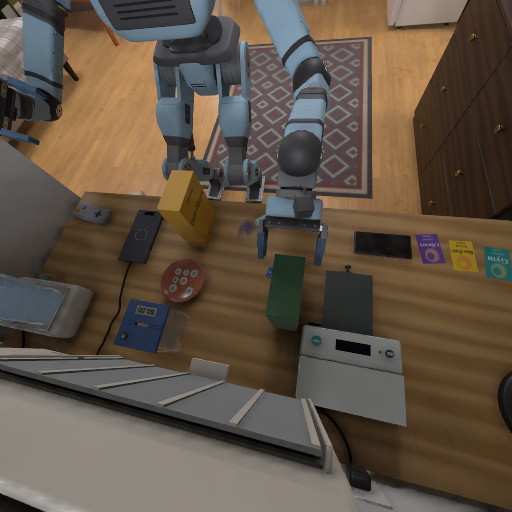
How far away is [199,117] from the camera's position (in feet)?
7.009

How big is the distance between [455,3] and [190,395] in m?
3.410

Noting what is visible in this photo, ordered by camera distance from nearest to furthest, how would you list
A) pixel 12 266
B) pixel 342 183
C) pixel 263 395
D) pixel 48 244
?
pixel 263 395 → pixel 12 266 → pixel 48 244 → pixel 342 183

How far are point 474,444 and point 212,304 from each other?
62.9cm

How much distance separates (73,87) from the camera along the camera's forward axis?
265.2 centimetres

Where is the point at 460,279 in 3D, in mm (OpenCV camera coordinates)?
(511, 59, 584)

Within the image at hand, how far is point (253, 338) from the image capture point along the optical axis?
1.958 feet

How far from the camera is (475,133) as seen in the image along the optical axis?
1026mm

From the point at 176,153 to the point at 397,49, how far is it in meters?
2.363

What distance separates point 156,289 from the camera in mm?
689

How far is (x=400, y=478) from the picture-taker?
45.6 centimetres

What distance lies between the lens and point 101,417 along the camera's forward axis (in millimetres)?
168

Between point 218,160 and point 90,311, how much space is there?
1532mm

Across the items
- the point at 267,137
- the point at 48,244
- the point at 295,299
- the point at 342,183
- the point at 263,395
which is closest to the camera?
the point at 263,395

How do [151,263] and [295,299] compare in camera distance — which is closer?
[295,299]

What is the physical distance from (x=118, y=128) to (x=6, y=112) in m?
2.067

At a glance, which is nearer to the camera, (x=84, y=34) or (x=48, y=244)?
(x=48, y=244)

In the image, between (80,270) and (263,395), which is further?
(80,270)

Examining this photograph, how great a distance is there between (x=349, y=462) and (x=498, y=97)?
53.68 inches

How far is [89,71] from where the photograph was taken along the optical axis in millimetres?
2744

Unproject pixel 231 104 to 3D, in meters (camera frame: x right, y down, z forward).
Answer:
(-0.107, -0.665, 1.024)

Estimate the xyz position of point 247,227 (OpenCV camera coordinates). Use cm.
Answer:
(-2.7, -8.9, 72.8)

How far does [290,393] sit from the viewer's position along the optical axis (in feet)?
1.765
